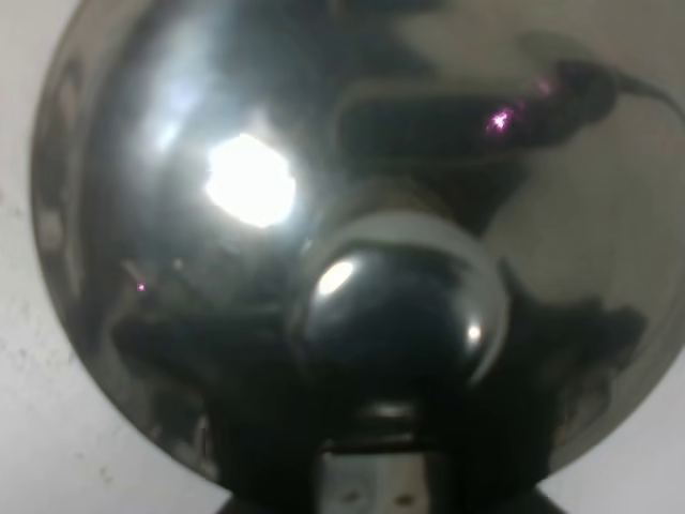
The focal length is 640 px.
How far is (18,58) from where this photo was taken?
0.251 metres

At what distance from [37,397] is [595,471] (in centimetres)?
22.9

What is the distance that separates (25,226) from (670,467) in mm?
280

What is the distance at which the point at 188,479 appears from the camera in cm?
26.5

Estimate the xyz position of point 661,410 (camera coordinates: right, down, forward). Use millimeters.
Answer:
(133, 61, 269)

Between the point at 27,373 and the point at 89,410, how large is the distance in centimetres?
2.8

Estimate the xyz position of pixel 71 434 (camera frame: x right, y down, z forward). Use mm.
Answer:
(-108, 69, 262)

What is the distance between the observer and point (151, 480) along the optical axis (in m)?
0.264

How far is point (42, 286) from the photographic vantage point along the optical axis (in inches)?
10.16

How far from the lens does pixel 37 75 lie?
0.252 meters

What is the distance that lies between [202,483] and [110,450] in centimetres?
3.9

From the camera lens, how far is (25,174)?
25.5 centimetres

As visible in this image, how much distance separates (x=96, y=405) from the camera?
26.1cm

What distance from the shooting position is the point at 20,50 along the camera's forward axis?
25.1cm

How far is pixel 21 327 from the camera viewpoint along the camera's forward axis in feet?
0.846

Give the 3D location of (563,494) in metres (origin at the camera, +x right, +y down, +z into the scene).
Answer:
(0.093, 0.096, 0.270)

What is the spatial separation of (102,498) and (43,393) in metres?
0.049
